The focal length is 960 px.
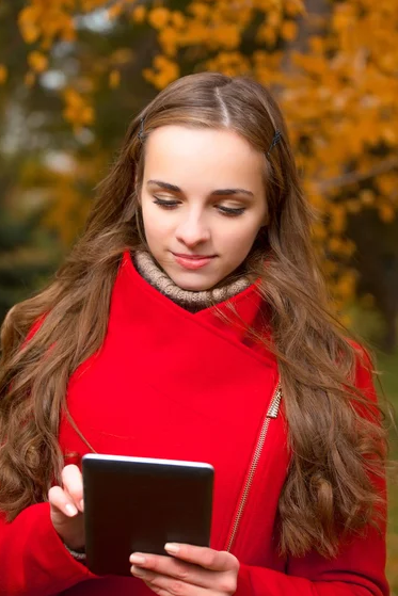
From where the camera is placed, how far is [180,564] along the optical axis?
1605 mm

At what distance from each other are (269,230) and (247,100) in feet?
0.93

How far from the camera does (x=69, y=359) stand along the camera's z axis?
1970 mm

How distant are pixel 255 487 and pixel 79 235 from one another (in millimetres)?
850

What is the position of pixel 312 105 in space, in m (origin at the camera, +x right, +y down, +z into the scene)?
(0.60, -1.02, 5.10)

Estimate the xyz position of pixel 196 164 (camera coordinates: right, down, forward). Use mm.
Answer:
(-4, -257, 1857)

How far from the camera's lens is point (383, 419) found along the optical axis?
207 cm

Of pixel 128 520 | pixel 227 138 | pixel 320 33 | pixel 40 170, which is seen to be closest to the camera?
pixel 128 520

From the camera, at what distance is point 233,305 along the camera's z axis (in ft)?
6.28

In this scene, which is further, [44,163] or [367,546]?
[44,163]

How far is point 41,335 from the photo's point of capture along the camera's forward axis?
6.76 feet

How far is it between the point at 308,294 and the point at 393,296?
16.7 meters

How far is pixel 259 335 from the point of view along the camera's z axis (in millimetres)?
1971

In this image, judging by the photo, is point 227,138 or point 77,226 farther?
point 77,226

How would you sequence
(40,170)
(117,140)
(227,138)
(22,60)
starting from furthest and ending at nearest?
(40,170) → (117,140) → (22,60) → (227,138)

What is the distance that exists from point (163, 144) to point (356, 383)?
641mm

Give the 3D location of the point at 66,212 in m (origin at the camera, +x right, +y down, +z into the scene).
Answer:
(-1.94, -1.25, 14.07)

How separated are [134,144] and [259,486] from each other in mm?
775

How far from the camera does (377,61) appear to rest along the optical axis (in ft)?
16.9

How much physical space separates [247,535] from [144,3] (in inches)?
277

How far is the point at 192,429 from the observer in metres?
1.85

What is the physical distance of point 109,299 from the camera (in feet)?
6.70

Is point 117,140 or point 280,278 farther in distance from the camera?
point 117,140
